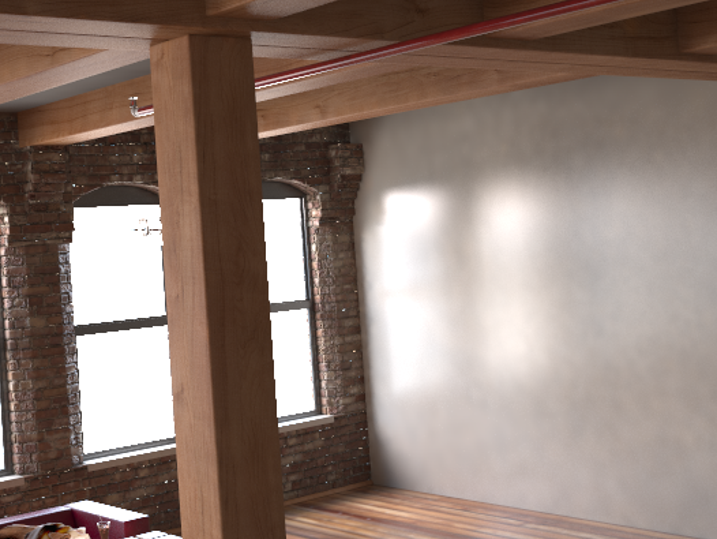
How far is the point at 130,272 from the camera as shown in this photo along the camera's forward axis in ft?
32.6

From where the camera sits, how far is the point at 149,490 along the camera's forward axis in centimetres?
978

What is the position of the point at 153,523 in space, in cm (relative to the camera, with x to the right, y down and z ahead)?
(-163, 201, 980)

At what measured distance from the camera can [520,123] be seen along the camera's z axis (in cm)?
951

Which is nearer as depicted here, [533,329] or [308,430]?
[533,329]

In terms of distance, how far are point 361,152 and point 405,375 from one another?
2.06 metres

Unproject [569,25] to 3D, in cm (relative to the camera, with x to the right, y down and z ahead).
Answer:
(91, -105, 515)

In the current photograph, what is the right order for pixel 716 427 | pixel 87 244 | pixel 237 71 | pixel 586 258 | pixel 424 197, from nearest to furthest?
pixel 237 71 < pixel 716 427 < pixel 586 258 < pixel 87 244 < pixel 424 197

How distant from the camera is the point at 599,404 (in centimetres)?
912

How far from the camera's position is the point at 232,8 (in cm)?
430

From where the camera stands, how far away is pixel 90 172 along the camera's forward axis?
946 centimetres

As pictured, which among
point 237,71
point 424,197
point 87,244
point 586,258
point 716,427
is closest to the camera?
point 237,71

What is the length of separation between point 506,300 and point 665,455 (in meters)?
1.83

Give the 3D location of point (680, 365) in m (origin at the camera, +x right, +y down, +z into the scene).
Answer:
(2.28, 0.67, 8.51)

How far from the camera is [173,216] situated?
4669mm

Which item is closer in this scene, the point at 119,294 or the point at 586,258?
the point at 586,258

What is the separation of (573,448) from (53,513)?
386 cm

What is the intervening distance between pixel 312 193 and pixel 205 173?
644 cm

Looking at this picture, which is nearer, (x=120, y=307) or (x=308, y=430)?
(x=120, y=307)

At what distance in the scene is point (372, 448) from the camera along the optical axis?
1121 centimetres

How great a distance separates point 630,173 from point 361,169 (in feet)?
9.83

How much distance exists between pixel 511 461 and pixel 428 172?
2522 mm

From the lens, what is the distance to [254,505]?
4.65m
